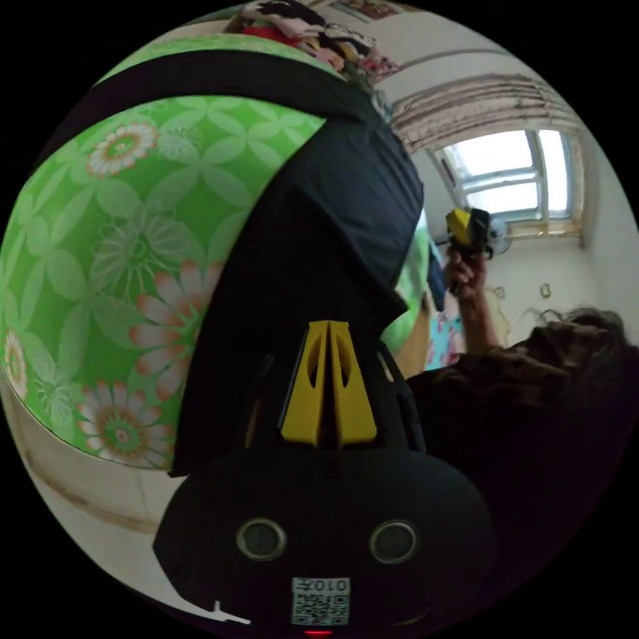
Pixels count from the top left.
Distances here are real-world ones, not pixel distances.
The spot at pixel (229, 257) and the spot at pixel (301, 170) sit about 6 inches from each other.
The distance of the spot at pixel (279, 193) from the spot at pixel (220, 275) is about 5 inches.
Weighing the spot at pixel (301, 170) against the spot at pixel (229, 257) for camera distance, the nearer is the spot at pixel (229, 257).
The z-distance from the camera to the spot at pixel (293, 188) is 7 inches.
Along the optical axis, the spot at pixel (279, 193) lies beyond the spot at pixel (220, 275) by 1 inch.
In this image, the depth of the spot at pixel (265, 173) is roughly 6 inches.
